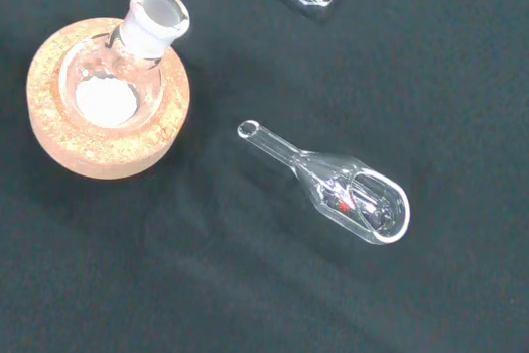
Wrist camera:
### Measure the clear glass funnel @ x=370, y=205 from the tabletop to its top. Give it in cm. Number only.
1.5

